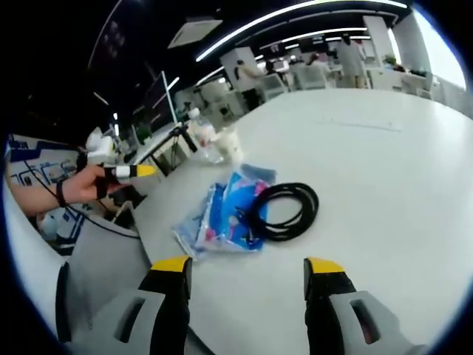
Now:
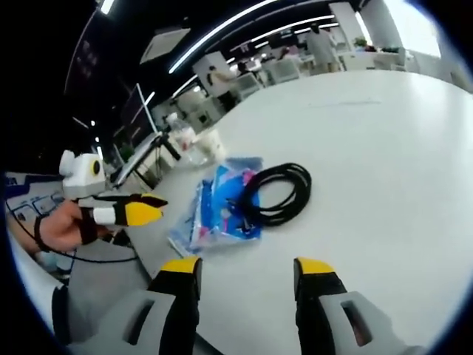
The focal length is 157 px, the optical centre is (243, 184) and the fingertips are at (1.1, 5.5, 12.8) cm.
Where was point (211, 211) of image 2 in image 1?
[220, 216]
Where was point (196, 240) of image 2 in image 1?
[201, 241]
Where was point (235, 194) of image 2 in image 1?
[245, 204]
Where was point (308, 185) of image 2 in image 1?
[315, 208]
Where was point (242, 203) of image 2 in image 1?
[250, 214]
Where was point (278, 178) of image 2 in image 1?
[287, 195]
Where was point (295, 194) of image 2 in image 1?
[302, 215]
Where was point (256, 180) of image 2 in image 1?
[266, 194]
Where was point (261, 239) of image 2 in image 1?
[264, 252]
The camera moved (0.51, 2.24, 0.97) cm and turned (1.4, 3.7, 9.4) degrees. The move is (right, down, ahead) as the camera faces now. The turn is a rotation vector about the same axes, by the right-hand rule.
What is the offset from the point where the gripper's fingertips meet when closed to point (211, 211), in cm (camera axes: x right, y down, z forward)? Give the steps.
Match in image 1: (220, 216)
Lens distortion: small
Corrected for the turn = (220, 216) rotated by (-1.4, -3.7, -9.4) degrees = (215, 225)
Shift in y = 225 - 211 = 14 px
Pixels from centre = 225 - 184 = 41 px
Depth = (focal length * move down - pixels from centre * move ahead) / shift = (157 * 2.24 - 41 * 0.97) / 14 = (351.68 - 39.77) / 14 = 311.91 / 14 = 22.3 cm
Right of the camera ≈ -4.7 cm
Down from the camera ≈ 3.9 cm
Offset = (right, down, depth) - fingertips = (-4.7, 3.9, 22.3) - (1.1, 5.5, 12.8) = (-5.8, -1.6, 9.5) cm
Would closing now pinch that exact spot? no
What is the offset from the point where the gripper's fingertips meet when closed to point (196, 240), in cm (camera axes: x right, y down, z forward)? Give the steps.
Match in image 1: (201, 241)
Lens distortion: small
Corrected for the turn = (201, 241) rotated by (-1.4, -3.7, -9.4) degrees = (200, 254)
Shift in y = 254 - 240 = 14 px
Pixels from centre = 254 - 184 = 70 px
Depth = (focal length * move down - pixels from centre * move ahead) / shift = (157 * 2.24 - 70 * 0.97) / 14 = (351.68 - 67.9) / 14 = 283.78 / 14 = 20.3 cm
Right of the camera ≈ -6.6 cm
Down from the camera ≈ 7.9 cm
Offset = (right, down, depth) - fingertips = (-6.6, 7.9, 20.3) - (1.1, 5.5, 12.8) = (-7.7, 2.4, 7.5) cm
Would closing now pinch that exact spot? no
